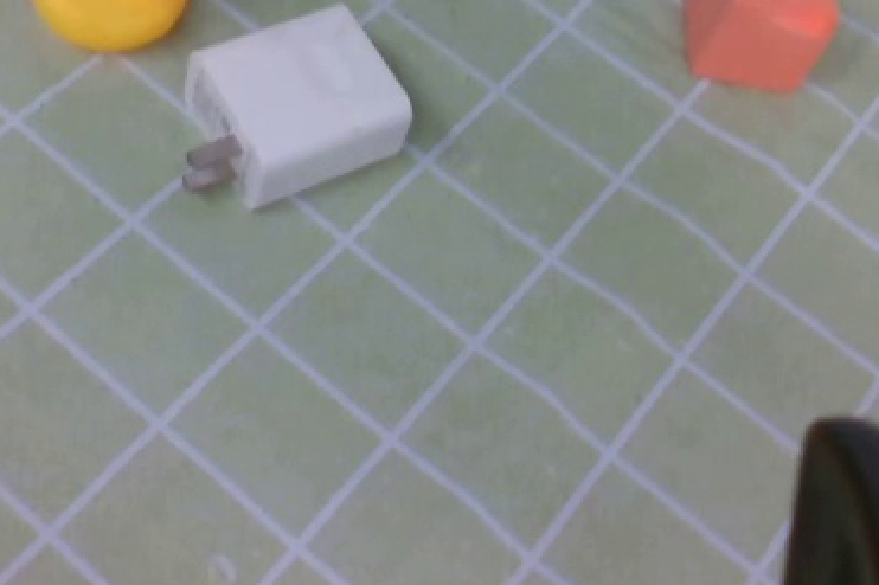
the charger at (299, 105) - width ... 6 centimeters.
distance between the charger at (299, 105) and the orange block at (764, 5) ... 16 centimeters.
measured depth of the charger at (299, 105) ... 42 centimeters.
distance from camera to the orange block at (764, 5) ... 46 centimeters.
